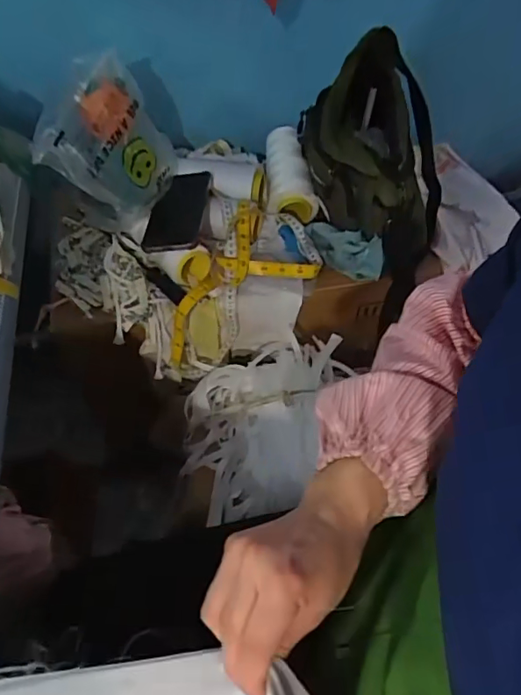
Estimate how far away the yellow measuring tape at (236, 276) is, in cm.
72.0
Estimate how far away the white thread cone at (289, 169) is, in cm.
77.6
